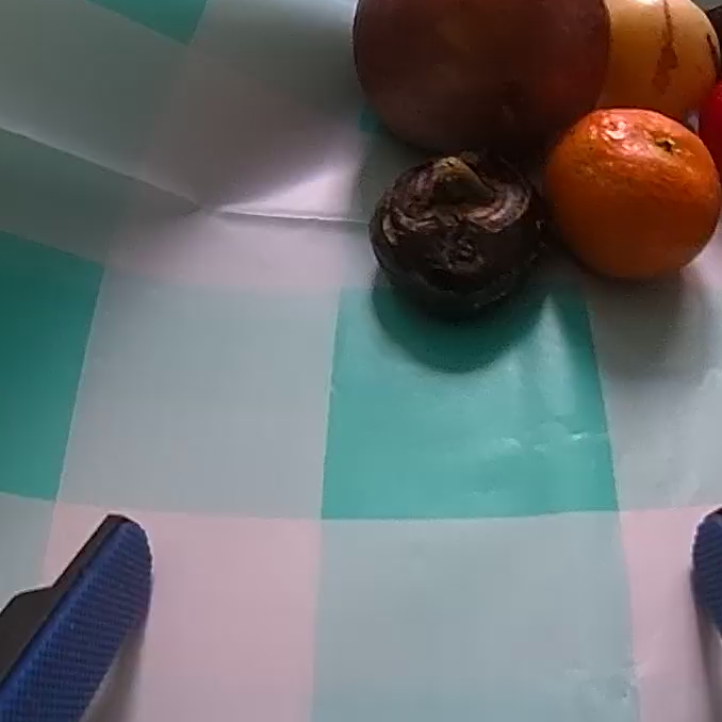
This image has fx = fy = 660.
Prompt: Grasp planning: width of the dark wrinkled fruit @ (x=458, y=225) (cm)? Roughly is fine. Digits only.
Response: 4

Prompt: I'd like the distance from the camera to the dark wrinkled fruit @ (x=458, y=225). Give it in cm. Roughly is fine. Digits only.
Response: 13

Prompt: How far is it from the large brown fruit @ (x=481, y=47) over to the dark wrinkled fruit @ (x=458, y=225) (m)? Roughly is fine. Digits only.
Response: 0.04

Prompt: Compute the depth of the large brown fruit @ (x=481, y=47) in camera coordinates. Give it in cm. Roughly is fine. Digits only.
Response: 14

